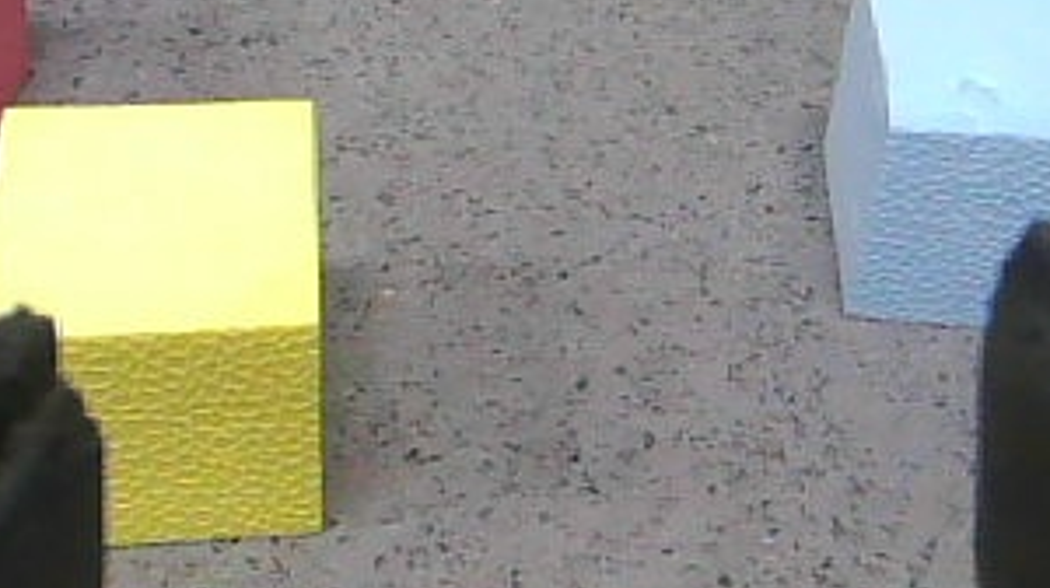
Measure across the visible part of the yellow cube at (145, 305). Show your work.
Real span ≈ 8.3 cm
Edges: (143, 107), (148, 541)
Span in the image = sqrt((148 - 143)^2 + (541 - 107)^2) = 434 px
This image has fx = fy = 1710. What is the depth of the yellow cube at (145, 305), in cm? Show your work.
Distance = focal length * real span / span in the image = 1710 * 8.3 / 434 = 32.7 cm
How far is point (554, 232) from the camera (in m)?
0.41
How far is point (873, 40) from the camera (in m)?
0.39
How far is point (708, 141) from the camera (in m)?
0.44
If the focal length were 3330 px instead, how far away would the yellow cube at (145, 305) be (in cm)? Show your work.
Distance = focal length * real span / span in the image = 3330 * 8.3 / 434 = 63.7 cm
